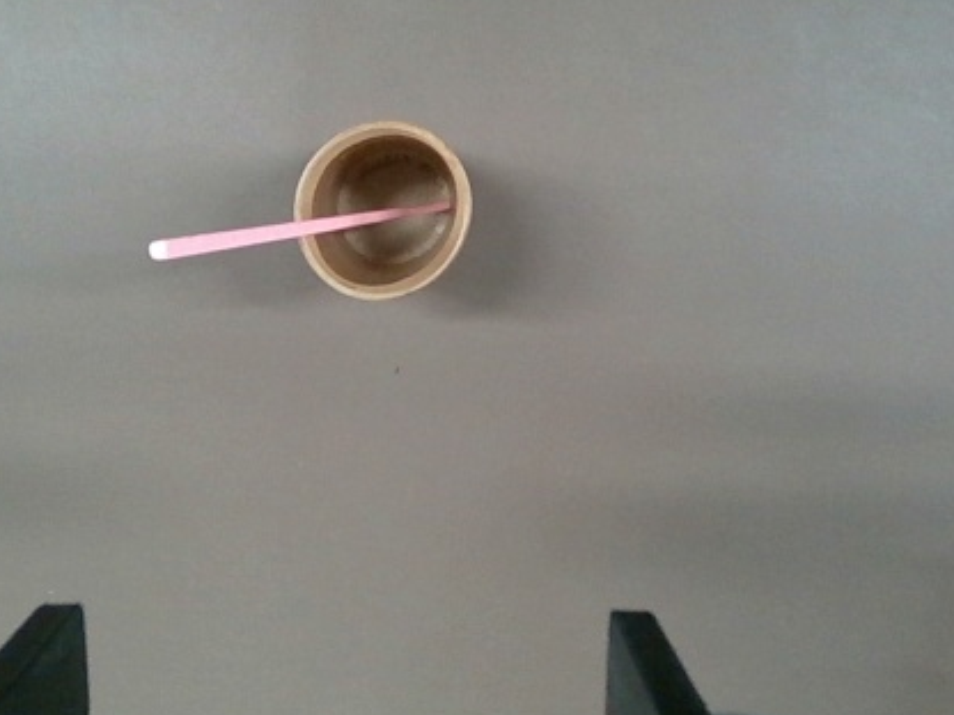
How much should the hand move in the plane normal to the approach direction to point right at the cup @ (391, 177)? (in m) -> 0.001 metres to the right, then 0.094 metres up
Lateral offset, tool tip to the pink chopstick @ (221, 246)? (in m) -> 0.065 metres to the left
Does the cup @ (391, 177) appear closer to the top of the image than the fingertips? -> yes
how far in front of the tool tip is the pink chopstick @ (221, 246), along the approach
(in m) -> approximately 0.206 metres
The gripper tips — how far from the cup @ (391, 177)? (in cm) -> approximately 38.6 centimetres
